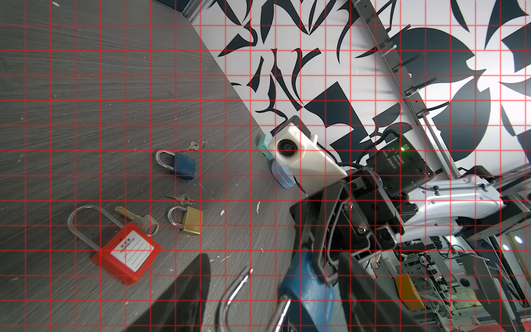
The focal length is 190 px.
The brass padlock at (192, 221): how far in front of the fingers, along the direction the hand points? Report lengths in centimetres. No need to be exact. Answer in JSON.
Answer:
{"answer_cm": 15}
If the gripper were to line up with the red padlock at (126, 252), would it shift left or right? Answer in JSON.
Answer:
{"answer": "left"}
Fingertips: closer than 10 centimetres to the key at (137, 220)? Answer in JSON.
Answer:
{"answer": false}
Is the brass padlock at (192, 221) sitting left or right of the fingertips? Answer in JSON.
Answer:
{"answer": "left"}
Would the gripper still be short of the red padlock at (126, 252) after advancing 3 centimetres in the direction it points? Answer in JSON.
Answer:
{"answer": true}
